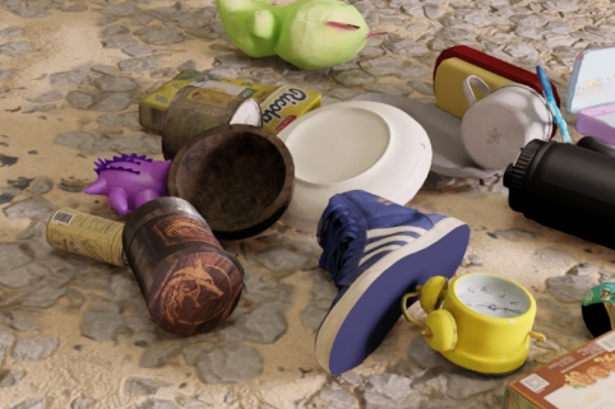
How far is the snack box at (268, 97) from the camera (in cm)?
132.4
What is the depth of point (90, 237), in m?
1.054
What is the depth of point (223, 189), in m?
1.104
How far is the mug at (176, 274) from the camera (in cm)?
101.7
